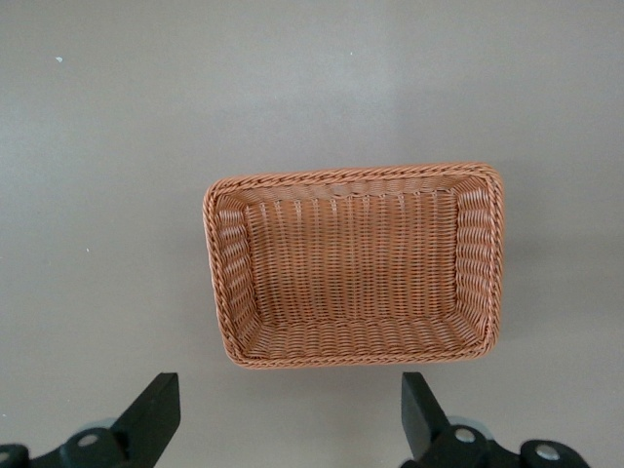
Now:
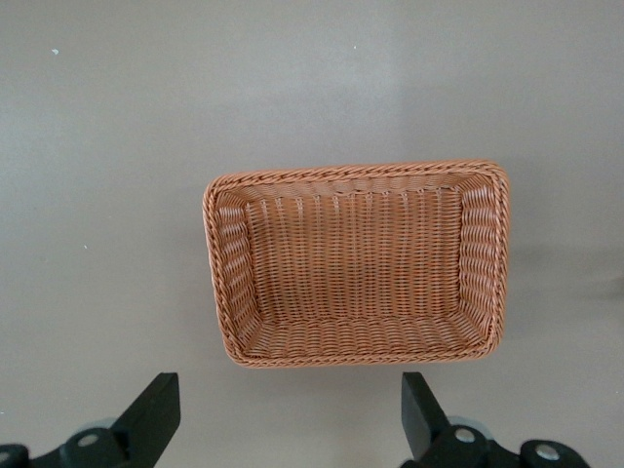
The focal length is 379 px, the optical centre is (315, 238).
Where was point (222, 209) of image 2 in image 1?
[222, 212]
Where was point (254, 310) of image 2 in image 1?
[254, 312]
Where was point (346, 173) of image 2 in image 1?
[343, 175]
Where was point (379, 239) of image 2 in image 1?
[377, 241]
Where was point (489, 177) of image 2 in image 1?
[484, 180]
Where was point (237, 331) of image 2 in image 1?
[237, 333]
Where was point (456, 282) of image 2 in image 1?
[453, 283]
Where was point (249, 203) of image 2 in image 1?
[248, 206]
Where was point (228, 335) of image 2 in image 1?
[228, 337]
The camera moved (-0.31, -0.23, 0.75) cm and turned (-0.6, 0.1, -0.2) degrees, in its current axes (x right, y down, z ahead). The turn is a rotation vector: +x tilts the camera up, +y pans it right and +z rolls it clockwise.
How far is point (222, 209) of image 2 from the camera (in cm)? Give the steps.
Same point in image 1: (222, 212)
Lens distortion: small
Without the rotation = (222, 212) rotated by (0.6, -0.1, 0.2) degrees = (221, 208)
Shift in x = 221 - 222 = -1 px, too small to triangulate
Estimated depth: about 43.3 cm
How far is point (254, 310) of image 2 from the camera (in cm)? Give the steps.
Same point in image 1: (254, 312)
Lens distortion: small
Without the rotation = (254, 312) rotated by (0.6, -0.1, 0.2) degrees = (253, 308)
Shift in y = 308 - 310 = -2 px, too small to triangulate
Estimated depth: about 50.1 cm
